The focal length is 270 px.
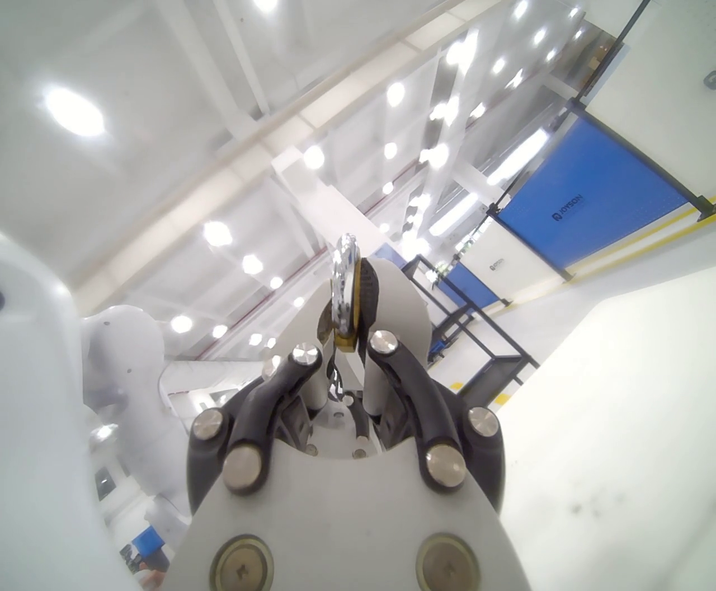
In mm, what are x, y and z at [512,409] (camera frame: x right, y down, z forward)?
(307, 252, 517)

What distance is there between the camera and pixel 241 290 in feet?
13.469

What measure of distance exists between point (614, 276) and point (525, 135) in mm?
3482

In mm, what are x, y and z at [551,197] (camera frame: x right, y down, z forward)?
(1826, -791, 2460)

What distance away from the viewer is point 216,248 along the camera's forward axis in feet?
10.484

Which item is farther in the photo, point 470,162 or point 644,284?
point 470,162

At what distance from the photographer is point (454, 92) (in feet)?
10.953

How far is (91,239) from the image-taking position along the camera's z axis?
2.268 metres

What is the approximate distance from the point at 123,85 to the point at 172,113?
0.367 m

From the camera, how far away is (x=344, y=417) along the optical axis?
0.203 m

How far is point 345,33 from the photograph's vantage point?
2.419 metres

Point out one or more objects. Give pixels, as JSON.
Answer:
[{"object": "brass lock", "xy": [342, 276]}]

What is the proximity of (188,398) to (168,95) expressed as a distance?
413.6cm

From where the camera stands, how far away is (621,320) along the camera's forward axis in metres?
0.457

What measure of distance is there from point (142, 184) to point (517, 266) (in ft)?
14.360

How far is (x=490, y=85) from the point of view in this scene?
3.595 meters

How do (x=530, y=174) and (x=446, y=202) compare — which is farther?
(x=446, y=202)

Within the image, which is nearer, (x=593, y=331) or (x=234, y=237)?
(x=593, y=331)
